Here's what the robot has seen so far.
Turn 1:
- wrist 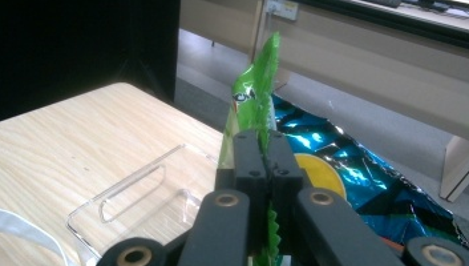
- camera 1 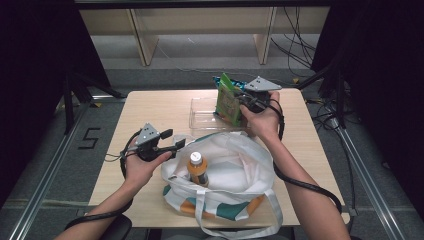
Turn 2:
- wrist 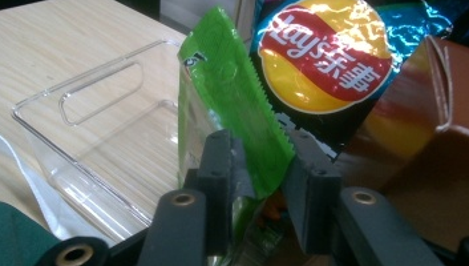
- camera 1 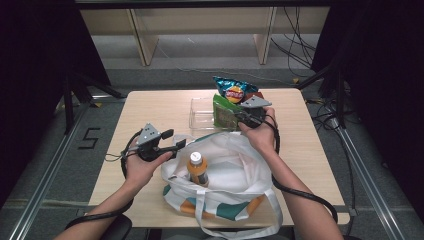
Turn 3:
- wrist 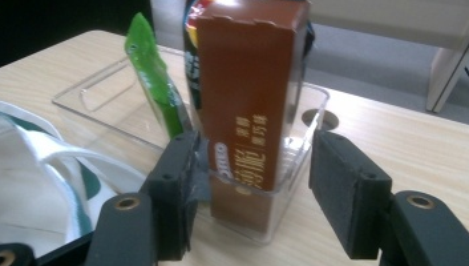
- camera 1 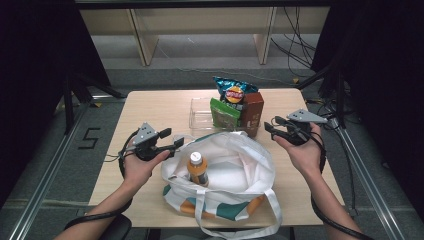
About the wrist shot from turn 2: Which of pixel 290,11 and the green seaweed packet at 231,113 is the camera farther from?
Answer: pixel 290,11
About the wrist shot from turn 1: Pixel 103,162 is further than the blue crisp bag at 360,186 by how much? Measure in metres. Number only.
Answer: 0.24
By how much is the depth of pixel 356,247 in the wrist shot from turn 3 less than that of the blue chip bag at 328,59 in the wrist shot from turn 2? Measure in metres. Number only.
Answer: 0.06
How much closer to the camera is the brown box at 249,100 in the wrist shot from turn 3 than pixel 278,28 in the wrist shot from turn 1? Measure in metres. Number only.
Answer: 1.35
